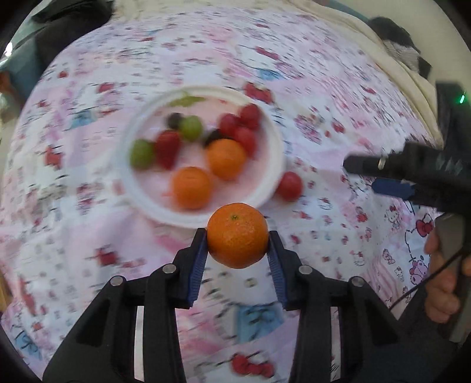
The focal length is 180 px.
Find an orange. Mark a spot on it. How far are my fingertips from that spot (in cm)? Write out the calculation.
Where the fingertips would meet: pixel (236, 236), depth ≈ 13.1 cm
Orange: pixel (238, 229), depth ≈ 10.4 cm
Forward = object depth - fingertip depth = 10.4 - 13.1 = -2.7 cm
Right of the fingertips ≈ 0.1 cm
Down from the fingertips ≈ -1.1 cm
Distance = √(forward² + right² + down²) = √((-2.7)² + 0.1² + (-1.1)²) = 2.9 cm
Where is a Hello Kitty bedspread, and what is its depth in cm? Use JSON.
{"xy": [305, 57], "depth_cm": 32.3}
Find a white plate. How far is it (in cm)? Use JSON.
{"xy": [192, 220], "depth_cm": 16.3}
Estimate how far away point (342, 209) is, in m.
0.200
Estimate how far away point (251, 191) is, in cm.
19.6
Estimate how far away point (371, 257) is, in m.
0.166
